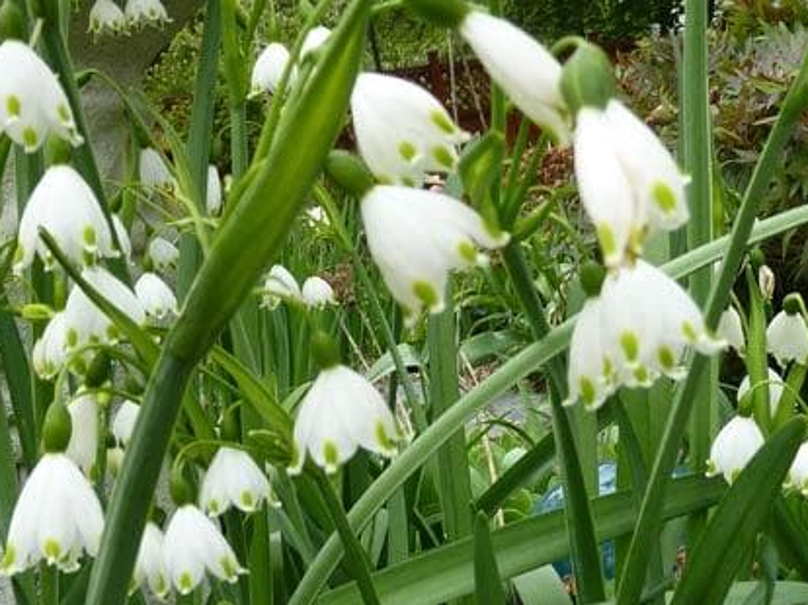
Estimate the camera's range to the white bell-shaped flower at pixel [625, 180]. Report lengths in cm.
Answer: 29.2cm
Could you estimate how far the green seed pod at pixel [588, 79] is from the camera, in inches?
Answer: 11.7in
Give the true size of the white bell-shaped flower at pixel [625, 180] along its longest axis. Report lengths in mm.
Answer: 20mm
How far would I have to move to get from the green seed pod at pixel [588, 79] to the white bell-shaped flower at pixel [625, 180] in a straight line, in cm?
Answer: 1.5cm
